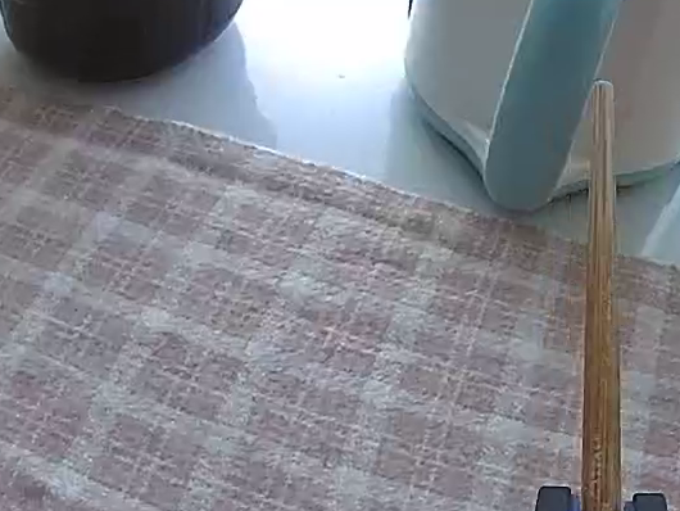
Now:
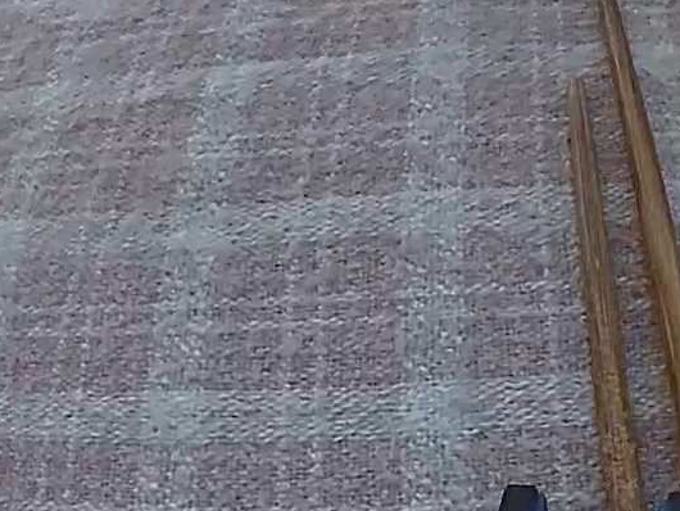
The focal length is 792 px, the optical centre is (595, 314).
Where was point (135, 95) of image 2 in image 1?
out of view
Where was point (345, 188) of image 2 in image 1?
out of view
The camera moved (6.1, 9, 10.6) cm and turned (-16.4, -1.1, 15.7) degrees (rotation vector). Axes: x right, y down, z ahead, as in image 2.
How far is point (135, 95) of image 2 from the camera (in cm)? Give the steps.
Same point in image 1: out of view, so can't triangulate
Depth ≈ 15.4 cm
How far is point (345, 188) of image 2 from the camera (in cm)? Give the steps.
Same point in image 1: out of view, so can't triangulate
Depth ≈ 15.0 cm
